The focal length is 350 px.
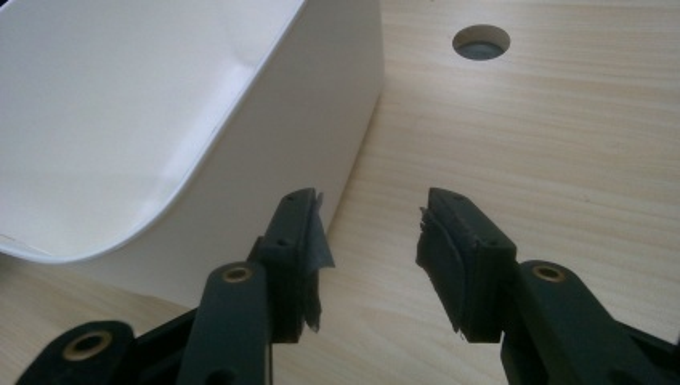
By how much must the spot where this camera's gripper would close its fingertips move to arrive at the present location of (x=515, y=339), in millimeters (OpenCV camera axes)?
(26, 22, -44)

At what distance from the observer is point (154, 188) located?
0.289 m

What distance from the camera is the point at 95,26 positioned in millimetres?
243

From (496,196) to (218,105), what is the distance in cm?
25.4

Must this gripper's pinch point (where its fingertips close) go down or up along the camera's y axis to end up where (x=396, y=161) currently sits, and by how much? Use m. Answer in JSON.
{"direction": "up", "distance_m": 0.031}

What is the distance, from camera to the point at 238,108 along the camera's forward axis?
0.415ft

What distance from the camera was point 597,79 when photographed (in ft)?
0.890

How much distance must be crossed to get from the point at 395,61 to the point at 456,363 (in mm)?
254

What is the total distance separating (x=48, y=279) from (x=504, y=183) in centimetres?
35.6

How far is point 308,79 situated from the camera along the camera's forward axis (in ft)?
0.560

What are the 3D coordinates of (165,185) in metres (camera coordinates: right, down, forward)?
(-0.146, -0.006, 0.293)

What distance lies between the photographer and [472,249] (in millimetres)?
72

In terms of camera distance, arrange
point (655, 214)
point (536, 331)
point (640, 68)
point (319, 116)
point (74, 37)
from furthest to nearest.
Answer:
point (640, 68) → point (74, 37) → point (655, 214) → point (319, 116) → point (536, 331)

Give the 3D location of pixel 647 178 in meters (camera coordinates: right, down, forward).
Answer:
(0.200, -0.009, 0.225)

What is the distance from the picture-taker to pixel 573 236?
216mm

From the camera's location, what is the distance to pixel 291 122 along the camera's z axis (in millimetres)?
164

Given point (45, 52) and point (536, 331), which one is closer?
point (536, 331)

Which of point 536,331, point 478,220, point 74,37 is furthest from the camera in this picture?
point 74,37

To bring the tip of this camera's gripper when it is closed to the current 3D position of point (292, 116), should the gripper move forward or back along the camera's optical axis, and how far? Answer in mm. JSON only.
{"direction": "forward", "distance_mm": 51}

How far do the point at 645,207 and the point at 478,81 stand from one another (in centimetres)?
14.9

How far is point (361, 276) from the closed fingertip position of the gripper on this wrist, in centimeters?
12.6

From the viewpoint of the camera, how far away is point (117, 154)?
267mm

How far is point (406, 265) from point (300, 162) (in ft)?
0.332

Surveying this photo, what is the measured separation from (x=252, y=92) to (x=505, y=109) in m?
0.222

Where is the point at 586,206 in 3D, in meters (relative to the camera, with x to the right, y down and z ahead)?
(0.160, 0.009, 0.224)

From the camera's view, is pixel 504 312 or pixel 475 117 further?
pixel 475 117

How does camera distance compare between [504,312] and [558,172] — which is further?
[558,172]
